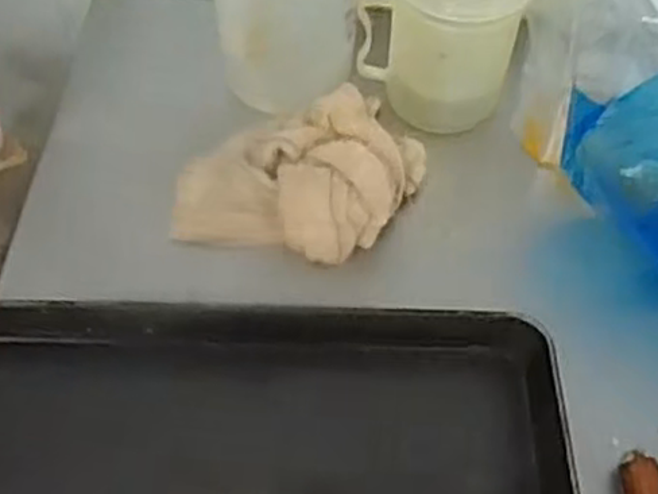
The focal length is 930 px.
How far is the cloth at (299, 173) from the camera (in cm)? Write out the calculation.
Edge pixels: (178, 240), (406, 134)
Physical size ~ 18.3 cm
Size in the image = sqrt((406 - 178)**2 + (240 - 134)**2) = 251 px
Distance from the camera = focal length * physical size / size in the image = 930 * 18.3 / 251 = 67.8 cm
